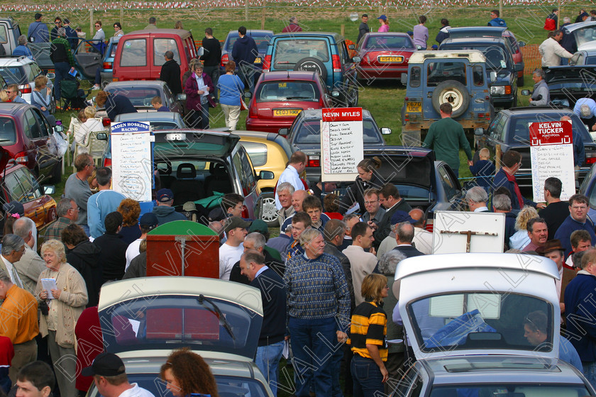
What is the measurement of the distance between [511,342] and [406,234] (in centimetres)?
228

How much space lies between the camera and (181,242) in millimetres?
7195

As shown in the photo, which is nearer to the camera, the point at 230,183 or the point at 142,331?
the point at 142,331

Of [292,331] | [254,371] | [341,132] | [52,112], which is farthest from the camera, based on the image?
[52,112]

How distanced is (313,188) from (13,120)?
5673mm

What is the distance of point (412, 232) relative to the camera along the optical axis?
7.87 meters

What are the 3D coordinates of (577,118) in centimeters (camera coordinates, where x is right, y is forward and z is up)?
(511, 1509, 146)

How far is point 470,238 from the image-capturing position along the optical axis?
26.0 feet

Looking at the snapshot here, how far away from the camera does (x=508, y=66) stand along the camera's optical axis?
21.4m

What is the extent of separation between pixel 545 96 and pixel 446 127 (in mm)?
4901

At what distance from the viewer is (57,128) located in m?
16.7

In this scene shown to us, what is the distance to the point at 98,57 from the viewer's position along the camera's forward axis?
81.3ft

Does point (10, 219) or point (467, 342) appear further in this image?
point (10, 219)

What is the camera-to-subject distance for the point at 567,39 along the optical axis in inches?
928

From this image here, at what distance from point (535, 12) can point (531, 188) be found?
82.2ft

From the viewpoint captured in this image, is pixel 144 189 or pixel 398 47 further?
pixel 398 47

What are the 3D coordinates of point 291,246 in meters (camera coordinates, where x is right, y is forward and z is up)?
(-0.06, 8.00, -0.46)

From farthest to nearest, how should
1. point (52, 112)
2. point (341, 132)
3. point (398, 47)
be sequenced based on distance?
point (398, 47) > point (52, 112) > point (341, 132)

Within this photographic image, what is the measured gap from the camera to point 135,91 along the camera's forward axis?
1744cm

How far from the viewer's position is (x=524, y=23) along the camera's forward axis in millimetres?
36000

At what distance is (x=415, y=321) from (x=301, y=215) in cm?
249

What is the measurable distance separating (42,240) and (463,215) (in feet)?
19.4

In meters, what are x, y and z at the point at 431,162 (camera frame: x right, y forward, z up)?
(1.76, 10.87, 0.47)
